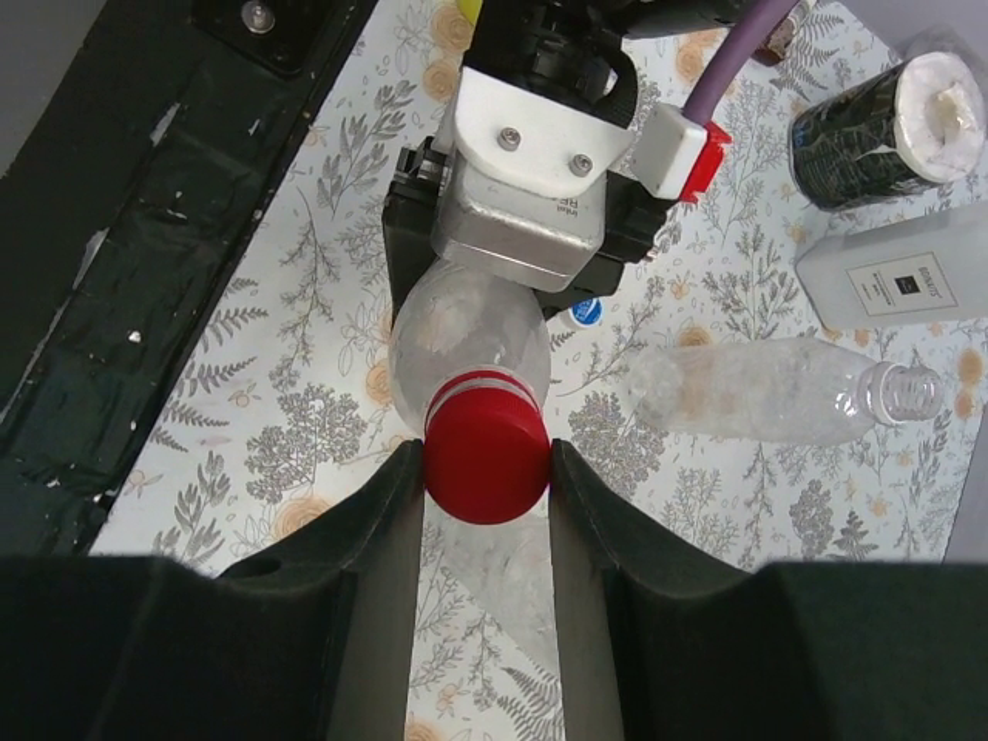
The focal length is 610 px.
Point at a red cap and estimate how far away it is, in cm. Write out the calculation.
Pixel: (485, 428)
Opposite edges: (487, 371), (487, 524)
Size in the image = 524 - 371 = 153 px
True size ≈ 3.9 cm
Depth = focal length * true size / size in the image = 610 * 3.9 / 153 = 15.5 cm
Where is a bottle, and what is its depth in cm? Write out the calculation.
Pixel: (797, 392)
Opposite edges: (782, 441), (788, 340)
Size in the image = sqrt((788 - 782)^2 + (441 - 340)^2) = 101 px
True size ≈ 5.9 cm
Depth = focal length * true size / size in the image = 610 * 5.9 / 101 = 35.6 cm
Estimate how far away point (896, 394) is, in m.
0.295
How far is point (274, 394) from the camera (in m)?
0.382
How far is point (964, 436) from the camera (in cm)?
62.3
